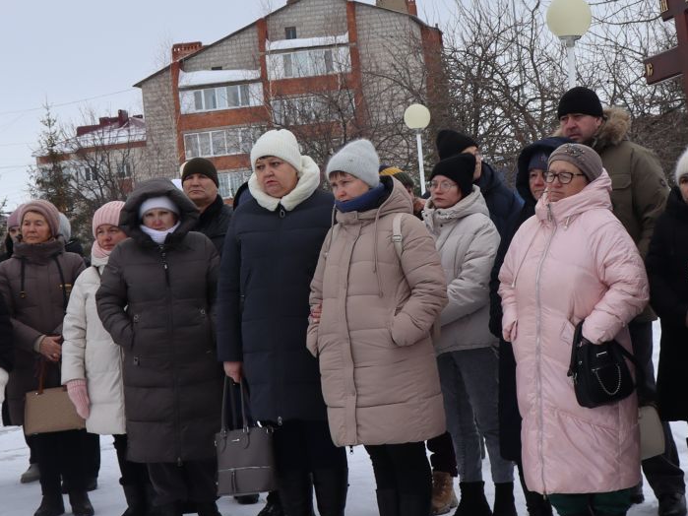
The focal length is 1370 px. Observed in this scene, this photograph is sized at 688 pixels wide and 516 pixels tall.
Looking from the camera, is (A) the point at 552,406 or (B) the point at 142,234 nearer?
(A) the point at 552,406

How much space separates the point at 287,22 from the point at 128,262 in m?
51.4

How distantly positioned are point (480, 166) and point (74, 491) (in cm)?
364

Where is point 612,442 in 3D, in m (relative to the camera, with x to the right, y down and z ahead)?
(1.20, 0.82, 6.19)

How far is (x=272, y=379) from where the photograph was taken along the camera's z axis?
722 centimetres

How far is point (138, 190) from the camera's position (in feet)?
27.0

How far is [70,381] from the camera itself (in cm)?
884

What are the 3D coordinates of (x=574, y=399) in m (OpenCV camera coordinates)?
(1.04, 0.63, 6.21)

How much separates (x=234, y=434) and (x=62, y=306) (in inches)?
104

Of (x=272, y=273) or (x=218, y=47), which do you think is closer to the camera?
(x=272, y=273)

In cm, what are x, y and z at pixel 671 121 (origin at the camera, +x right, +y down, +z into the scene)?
(368, -153, 1531)

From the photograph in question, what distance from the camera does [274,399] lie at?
7209mm

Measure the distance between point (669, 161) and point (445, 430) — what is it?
33.3 feet

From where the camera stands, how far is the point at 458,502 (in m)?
8.30

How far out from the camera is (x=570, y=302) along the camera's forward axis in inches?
247

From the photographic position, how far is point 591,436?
619 cm

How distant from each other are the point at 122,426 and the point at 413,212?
264 centimetres

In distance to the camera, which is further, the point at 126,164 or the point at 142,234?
the point at 126,164

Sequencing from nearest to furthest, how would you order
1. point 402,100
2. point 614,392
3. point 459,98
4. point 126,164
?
point 614,392, point 459,98, point 402,100, point 126,164

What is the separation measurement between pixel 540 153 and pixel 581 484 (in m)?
1.95

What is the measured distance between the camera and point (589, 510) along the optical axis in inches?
251

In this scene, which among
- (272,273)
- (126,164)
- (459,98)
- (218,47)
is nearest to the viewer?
(272,273)

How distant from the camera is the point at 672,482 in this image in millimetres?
7675
